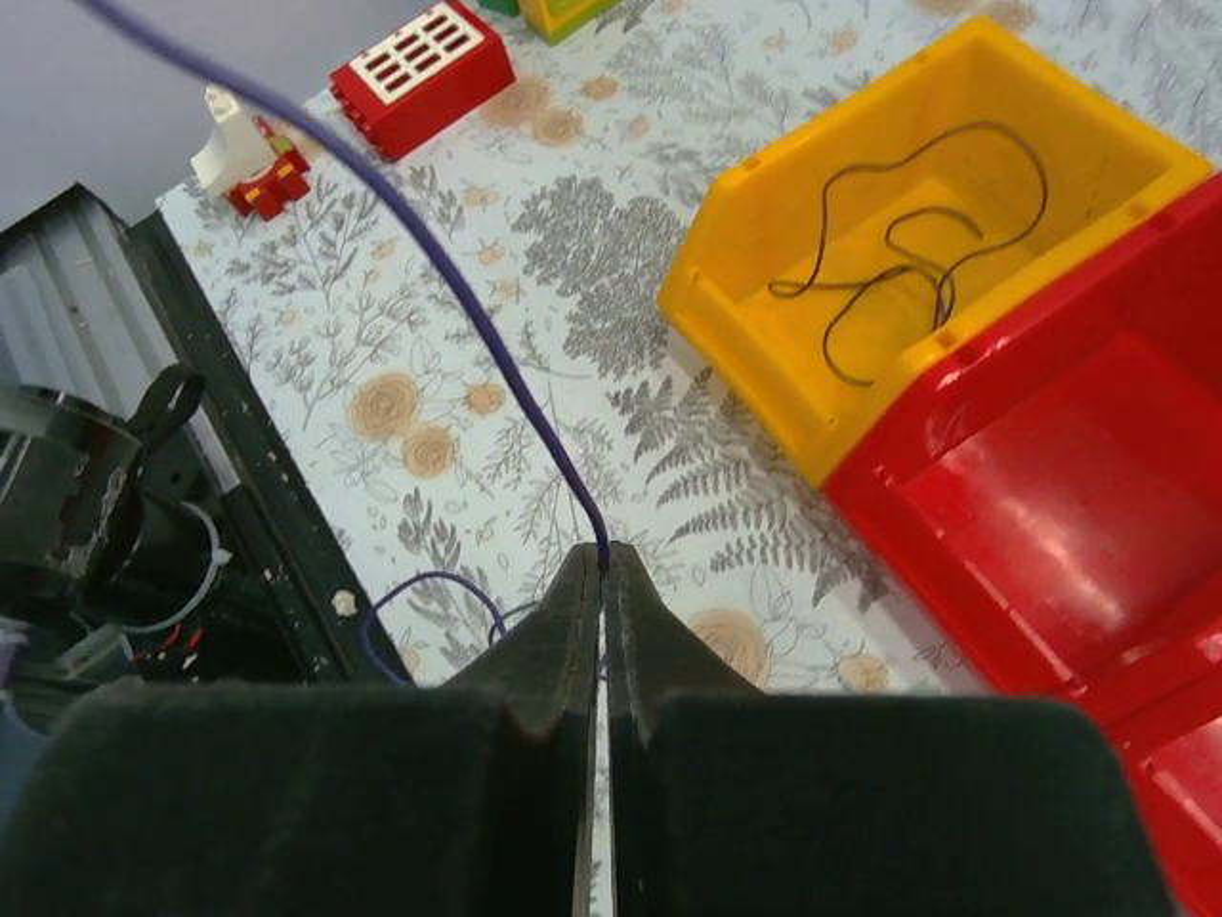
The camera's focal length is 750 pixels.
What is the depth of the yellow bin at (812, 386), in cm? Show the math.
Actual size ≈ 18.1 cm
Edges: (720, 369), (1079, 83)
Size in the image = √((1079 − 720)² + (369 − 83)²) = 459 px
Depth = focal length × actual size / size in the image = 750 × 18.1 / 459 = 29.6 cm
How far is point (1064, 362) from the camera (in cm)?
31.5
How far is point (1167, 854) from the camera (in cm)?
22.7
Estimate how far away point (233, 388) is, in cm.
42.7
